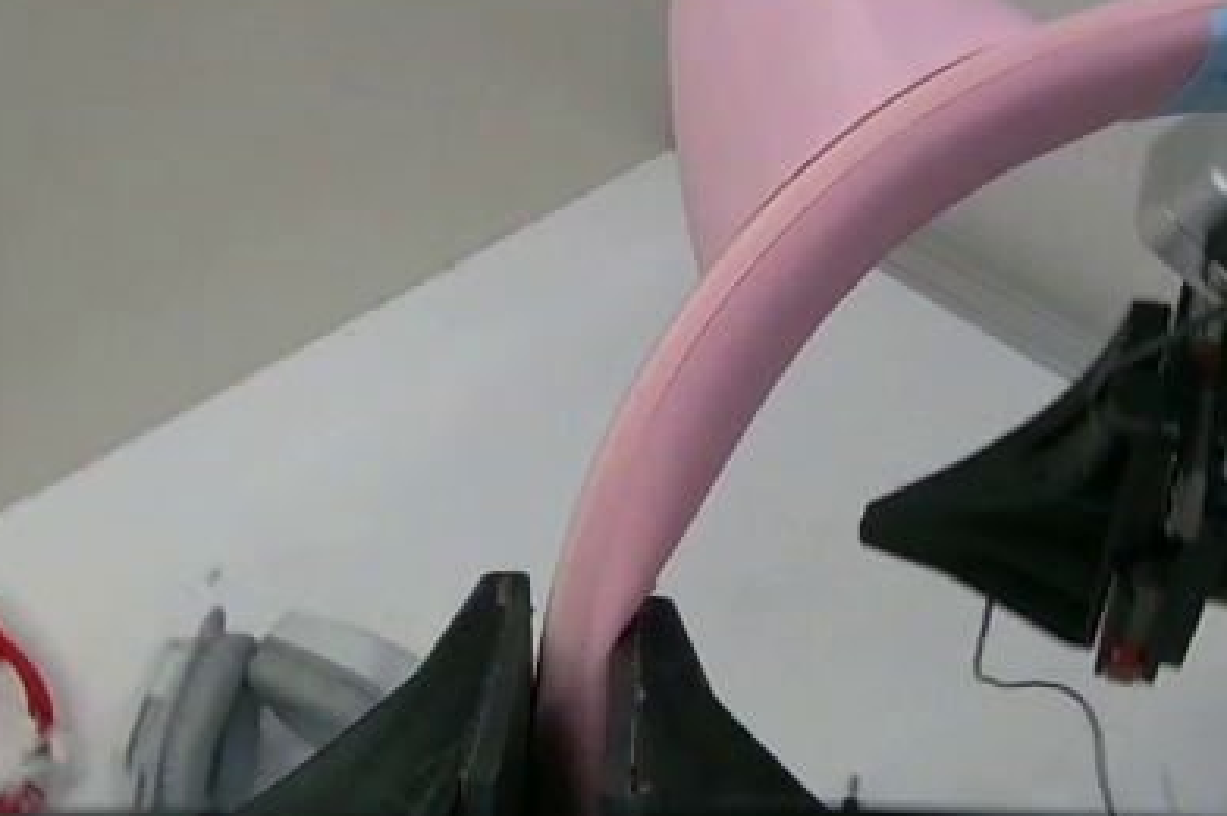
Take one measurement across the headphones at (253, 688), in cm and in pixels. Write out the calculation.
Real span ≈ 11.8 cm
Edges: (131, 776), (343, 625)
Span in pixels = sqrt((343 - 131)^2 + (776 - 625)^2) = 260 px
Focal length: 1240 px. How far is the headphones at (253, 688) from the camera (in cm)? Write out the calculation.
Distance = focal length * real span / span in pixels = 1240 * 11.8 / 260 = 56.3 cm
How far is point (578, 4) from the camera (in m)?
0.890
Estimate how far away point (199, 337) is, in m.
0.825
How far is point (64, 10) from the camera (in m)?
0.649
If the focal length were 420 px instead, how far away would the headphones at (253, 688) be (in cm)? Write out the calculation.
Distance = focal length * real span / span in pixels = 420 * 11.8 / 260 = 19.1 cm
